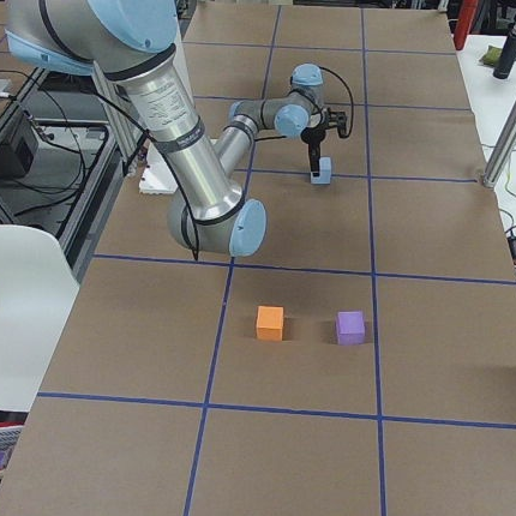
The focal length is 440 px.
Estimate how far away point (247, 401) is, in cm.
102.4
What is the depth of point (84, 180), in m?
2.448
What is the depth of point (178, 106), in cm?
69.7
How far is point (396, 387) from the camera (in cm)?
104.6
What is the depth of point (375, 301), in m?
1.183
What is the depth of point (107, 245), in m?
1.287
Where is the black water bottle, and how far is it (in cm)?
(511, 52), 190.8 cm
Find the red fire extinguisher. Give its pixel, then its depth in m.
(466, 18), 1.993 m
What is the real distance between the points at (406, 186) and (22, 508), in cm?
131.5
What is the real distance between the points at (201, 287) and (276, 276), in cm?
20.8
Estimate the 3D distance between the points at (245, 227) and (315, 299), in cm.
39.5
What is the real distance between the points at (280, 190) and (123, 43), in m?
0.856
